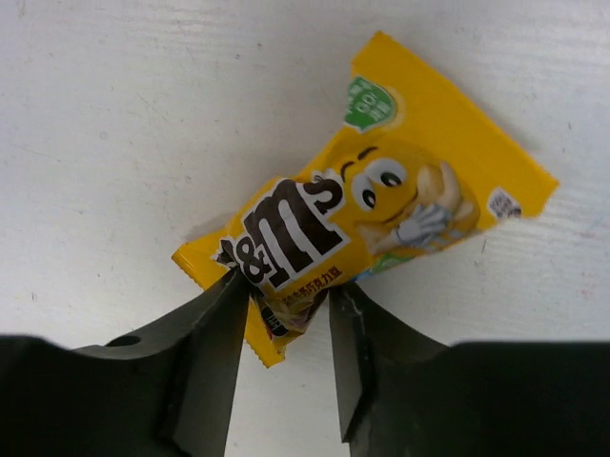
Which would the camera see as farther away: the spot at pixel column 50, row 162 or the spot at pixel column 309, row 193? Use a full sentence.
=> Comparing how far the spot at pixel column 50, row 162 and the spot at pixel column 309, row 193 are from the camera, the farther is the spot at pixel column 50, row 162.
what depth is the spot at pixel column 117, row 169 at
Use a full sentence.
=> From the viewpoint of this photo, the spot at pixel column 117, row 169 is 6.3 inches away.
Is it the case that the spot at pixel column 510, row 144 is closer to the camera than the spot at pixel column 83, row 31? Yes or no?
=> Yes
How far apart, point to point, are the spot at pixel column 83, row 31 and the spot at pixel column 510, row 144? Use a full sentence.
=> A string stretched from the spot at pixel column 83, row 31 to the spot at pixel column 510, row 144 would measure 6.0 inches.
